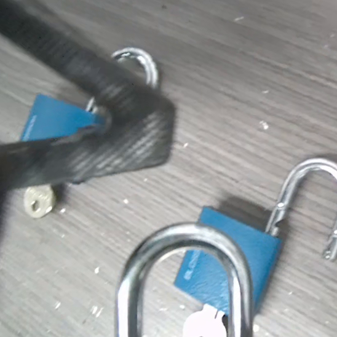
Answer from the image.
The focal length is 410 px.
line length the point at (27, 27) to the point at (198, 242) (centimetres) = 6.0
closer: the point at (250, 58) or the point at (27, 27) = point at (27, 27)
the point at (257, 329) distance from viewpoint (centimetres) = 17.3
